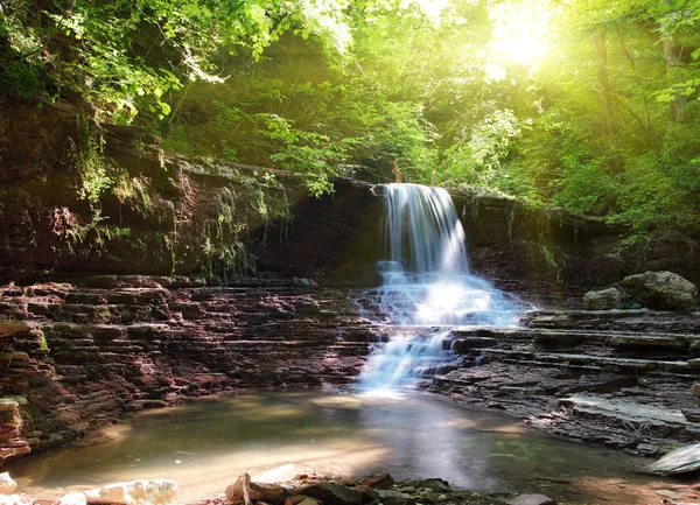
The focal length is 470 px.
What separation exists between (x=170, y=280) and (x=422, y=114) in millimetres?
15389

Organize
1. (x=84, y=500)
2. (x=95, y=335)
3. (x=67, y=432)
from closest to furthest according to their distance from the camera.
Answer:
(x=84, y=500), (x=67, y=432), (x=95, y=335)

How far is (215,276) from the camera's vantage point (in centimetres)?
1073

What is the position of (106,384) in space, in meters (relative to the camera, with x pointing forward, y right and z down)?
(6.89, -3.58, 1.94)

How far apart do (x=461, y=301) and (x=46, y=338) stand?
31.8 ft

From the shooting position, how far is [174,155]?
10.5 meters

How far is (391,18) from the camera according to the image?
9812 millimetres

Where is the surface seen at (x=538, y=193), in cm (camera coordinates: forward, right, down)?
(2042, 823, -260)

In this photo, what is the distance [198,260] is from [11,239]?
3.57 m

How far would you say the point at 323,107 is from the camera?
15773 mm

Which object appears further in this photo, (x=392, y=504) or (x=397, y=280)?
(x=397, y=280)

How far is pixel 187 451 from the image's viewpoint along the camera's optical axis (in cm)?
489

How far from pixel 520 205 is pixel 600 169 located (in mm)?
4105

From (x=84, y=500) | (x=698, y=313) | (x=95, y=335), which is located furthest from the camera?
(x=698, y=313)

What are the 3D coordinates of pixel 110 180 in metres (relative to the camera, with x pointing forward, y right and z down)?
(9.05, -4.64, -1.40)

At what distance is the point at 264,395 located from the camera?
7949mm

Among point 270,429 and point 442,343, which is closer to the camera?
point 270,429

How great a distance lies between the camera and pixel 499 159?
23.1m

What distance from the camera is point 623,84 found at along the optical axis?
18516mm

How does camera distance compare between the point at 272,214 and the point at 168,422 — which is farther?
the point at 272,214

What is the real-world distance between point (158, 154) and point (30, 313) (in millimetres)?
4279

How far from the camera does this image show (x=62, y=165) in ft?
27.4

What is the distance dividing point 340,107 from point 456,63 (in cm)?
751
